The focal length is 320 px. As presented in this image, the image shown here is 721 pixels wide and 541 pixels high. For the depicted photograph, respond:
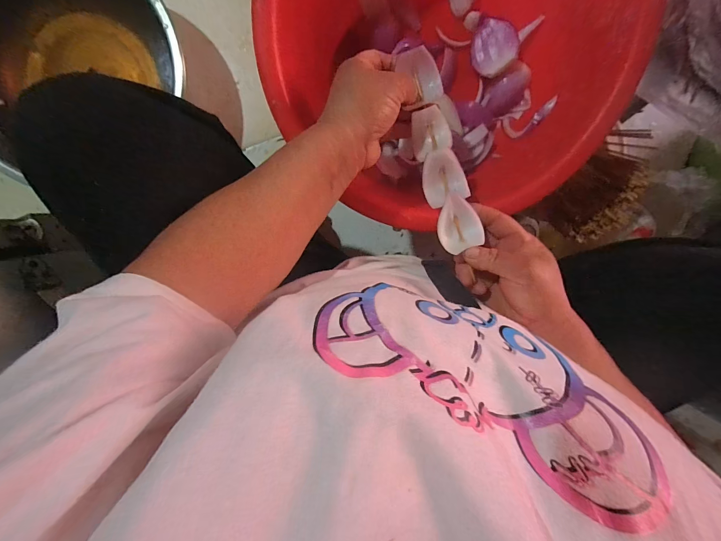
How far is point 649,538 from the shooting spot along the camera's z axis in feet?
0.39

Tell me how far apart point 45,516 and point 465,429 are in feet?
0.47

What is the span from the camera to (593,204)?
45.8cm

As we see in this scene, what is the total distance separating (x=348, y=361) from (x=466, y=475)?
60 millimetres

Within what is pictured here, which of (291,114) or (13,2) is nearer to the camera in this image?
(291,114)

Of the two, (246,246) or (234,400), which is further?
(246,246)

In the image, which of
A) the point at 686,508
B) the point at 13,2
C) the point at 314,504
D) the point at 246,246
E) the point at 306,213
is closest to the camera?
the point at 314,504

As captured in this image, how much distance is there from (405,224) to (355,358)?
24.1 cm

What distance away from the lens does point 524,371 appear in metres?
0.16

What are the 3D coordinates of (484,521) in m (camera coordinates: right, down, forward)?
(0.043, 0.087, 0.109)

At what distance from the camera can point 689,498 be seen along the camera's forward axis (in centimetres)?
13.6

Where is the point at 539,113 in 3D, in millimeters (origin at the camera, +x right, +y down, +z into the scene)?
(212, -186, 374)

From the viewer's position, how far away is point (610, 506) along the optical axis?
0.12 m

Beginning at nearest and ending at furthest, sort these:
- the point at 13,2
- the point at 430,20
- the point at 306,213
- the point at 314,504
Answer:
the point at 314,504, the point at 306,213, the point at 430,20, the point at 13,2

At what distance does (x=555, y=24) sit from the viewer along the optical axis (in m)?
0.35

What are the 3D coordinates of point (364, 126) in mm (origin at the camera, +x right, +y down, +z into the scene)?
(4, -120, 262)

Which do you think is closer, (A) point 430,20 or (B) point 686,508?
(B) point 686,508

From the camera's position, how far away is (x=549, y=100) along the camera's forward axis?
372 millimetres

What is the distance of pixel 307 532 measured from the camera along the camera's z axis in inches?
4.00

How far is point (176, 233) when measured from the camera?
0.23 meters

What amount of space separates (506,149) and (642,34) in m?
0.15

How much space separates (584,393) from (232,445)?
16.6 cm
